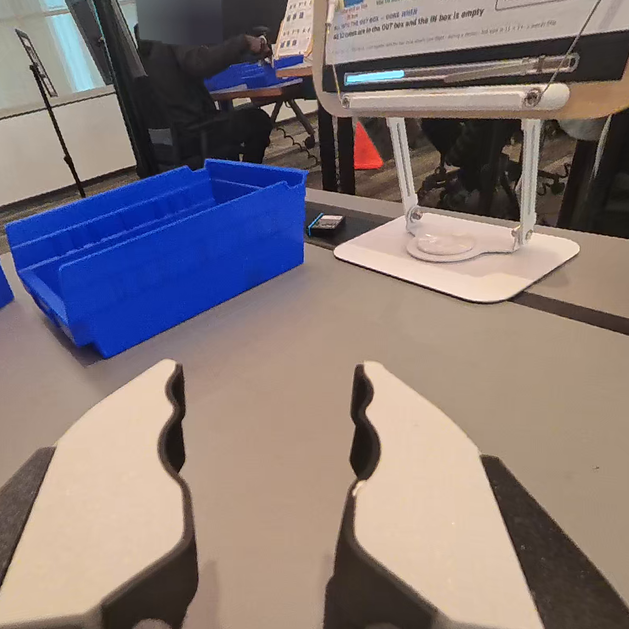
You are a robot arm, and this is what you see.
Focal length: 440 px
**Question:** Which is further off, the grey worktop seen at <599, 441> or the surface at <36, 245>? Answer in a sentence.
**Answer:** The surface at <36, 245> is farther.

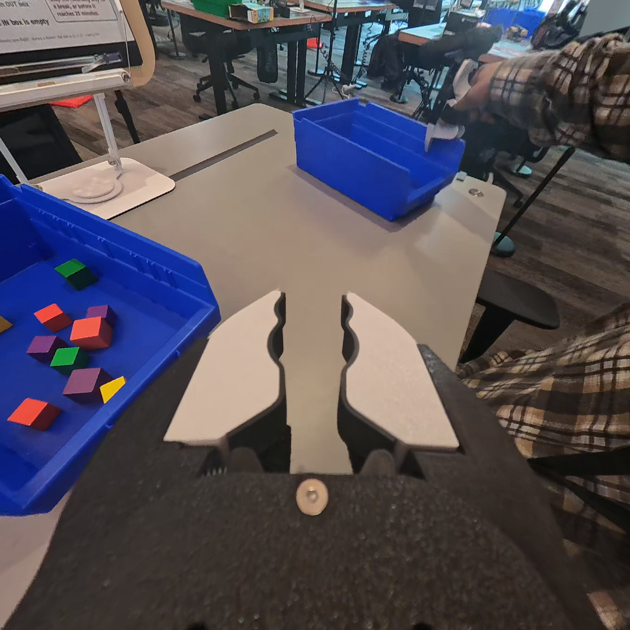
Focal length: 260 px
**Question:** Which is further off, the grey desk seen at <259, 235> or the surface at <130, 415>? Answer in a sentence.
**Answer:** The grey desk seen at <259, 235> is farther.

